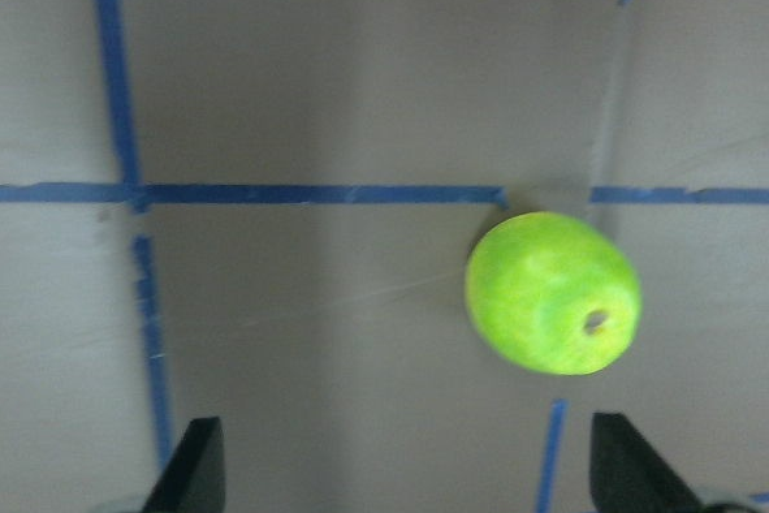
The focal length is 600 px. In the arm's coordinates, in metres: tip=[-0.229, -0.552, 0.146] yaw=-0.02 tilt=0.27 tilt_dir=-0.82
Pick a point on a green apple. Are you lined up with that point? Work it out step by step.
Green apple: pixel (553, 294)
Spot straight below the gripper: (322, 234)
Error right in the picture ≈ 0.097 m
Error up in the picture ≈ -0.016 m
Picture right, in the arm's axes = (cos(yaw), sin(yaw)) = (cos(-0.02), sin(-0.02)) = (1.000, -0.020)
Picture up, in the arm's axes = (-sin(yaw), cos(yaw)) = (0.020, 1.000)
Move = error right × picture right + error up × picture up = 0.097 × (1.000, -0.020) + (-0.016) × (0.020, 1.000) = (0.097, -0.018) m
Target = tip + move = (-0.229, -0.552) + (0.097, -0.018) = (-0.132, -0.570) m
Distance to move = √(0.097² + (-0.018)²) = 0.099 m
Lined up (within 0.02 m)? 0.099 ≥ 0.02, so no
